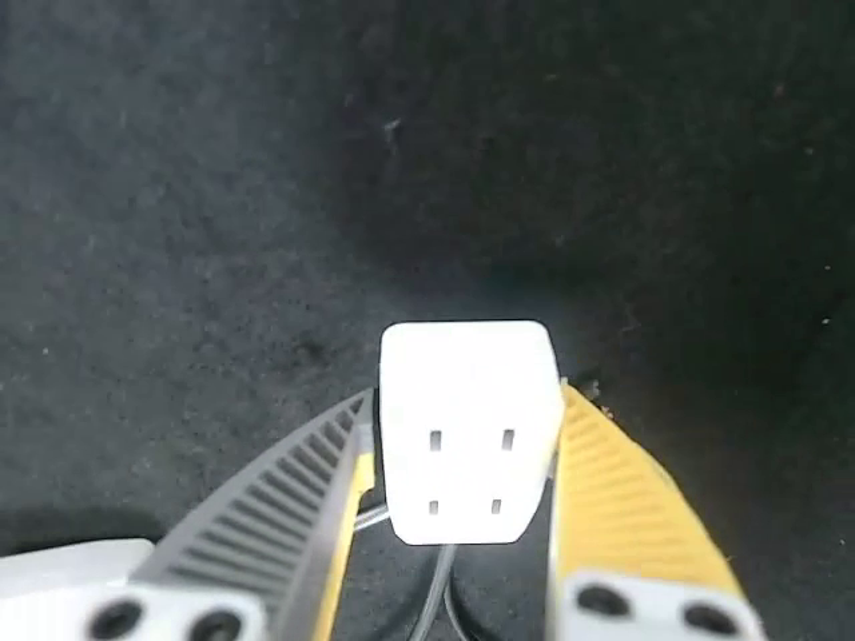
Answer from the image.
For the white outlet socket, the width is 3 cm.
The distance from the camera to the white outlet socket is 11 cm.
